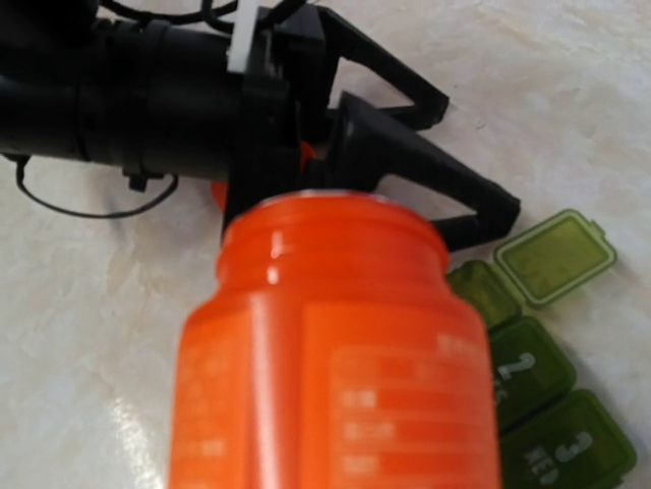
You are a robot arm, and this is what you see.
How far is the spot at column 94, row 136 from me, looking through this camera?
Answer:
172 mm
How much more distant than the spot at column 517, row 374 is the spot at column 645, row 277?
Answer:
34 mm
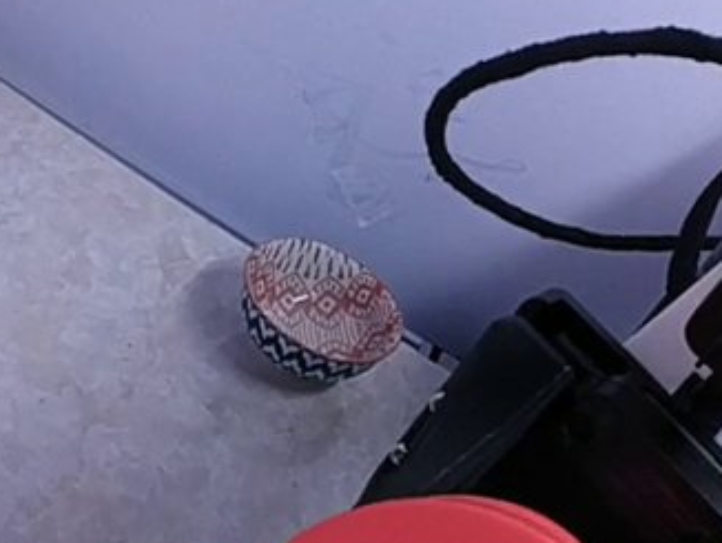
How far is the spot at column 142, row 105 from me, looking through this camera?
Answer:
707 mm
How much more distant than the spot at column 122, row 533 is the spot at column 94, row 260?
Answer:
148 mm
